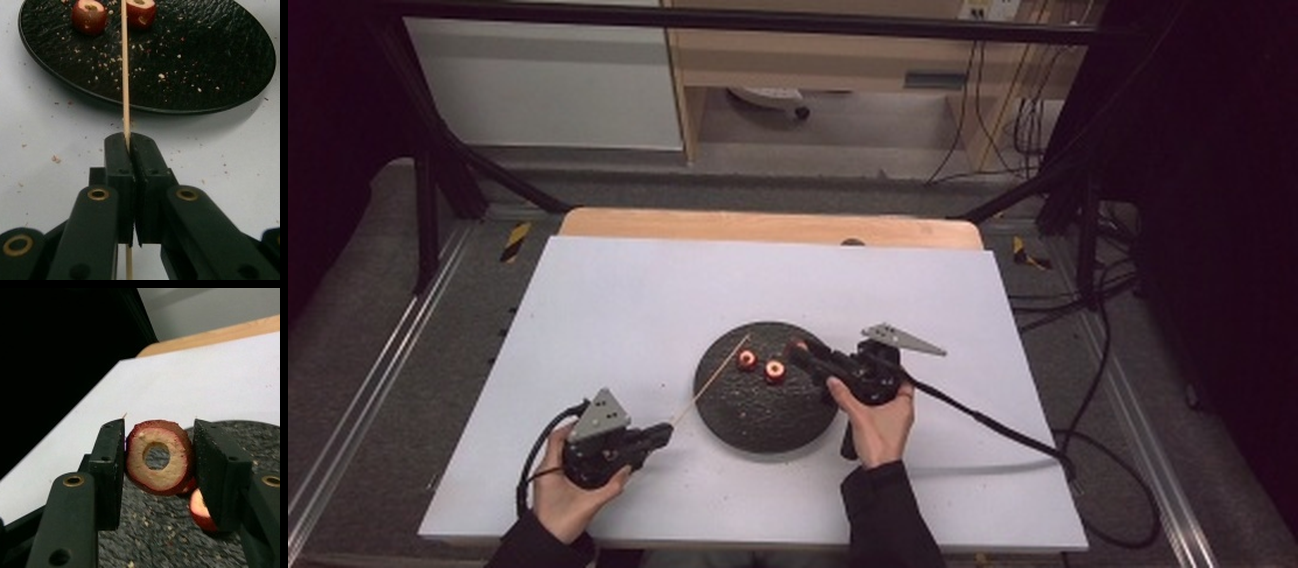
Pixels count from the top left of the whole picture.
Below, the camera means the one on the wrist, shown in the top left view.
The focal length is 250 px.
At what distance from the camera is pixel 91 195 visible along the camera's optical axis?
2.76 inches

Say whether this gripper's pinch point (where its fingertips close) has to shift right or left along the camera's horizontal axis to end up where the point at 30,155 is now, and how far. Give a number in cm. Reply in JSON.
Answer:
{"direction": "left", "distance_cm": 5.6}

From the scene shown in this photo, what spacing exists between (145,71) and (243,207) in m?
0.112

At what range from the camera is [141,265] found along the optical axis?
0.120m

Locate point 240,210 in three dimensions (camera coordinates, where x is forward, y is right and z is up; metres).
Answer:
(0.153, 0.056, -0.040)

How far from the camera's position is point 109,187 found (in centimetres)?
7.4

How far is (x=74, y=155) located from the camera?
149mm

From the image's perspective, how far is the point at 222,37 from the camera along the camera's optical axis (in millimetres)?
240

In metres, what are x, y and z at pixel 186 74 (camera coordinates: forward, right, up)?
(0.201, 0.034, 0.050)

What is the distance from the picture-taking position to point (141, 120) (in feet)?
0.581

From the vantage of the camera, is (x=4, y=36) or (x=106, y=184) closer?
(x=106, y=184)

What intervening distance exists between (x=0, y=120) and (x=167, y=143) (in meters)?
0.110

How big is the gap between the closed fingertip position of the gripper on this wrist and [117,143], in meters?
0.017

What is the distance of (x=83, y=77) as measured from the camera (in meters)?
0.163

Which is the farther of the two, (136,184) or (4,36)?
(4,36)

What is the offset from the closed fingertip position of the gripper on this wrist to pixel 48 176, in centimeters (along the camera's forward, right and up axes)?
(2.4, -4.4, -1.3)

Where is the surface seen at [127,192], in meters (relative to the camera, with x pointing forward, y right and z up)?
(0.078, -0.004, -0.016)

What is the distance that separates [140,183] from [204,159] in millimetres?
98

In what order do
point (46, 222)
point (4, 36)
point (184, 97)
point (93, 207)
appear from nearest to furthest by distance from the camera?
point (93, 207) → point (46, 222) → point (184, 97) → point (4, 36)

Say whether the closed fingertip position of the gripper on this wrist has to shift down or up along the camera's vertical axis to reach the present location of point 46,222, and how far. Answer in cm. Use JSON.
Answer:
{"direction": "down", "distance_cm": 3.4}

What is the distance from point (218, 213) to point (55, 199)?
9.3 centimetres

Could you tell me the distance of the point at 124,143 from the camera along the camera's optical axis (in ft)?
0.323

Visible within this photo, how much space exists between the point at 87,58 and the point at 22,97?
0.183ft

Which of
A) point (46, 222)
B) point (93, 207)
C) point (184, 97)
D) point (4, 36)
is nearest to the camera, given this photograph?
point (93, 207)

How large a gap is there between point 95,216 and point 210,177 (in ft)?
0.374

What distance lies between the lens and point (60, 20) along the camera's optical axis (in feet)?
0.674

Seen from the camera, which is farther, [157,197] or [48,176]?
[48,176]
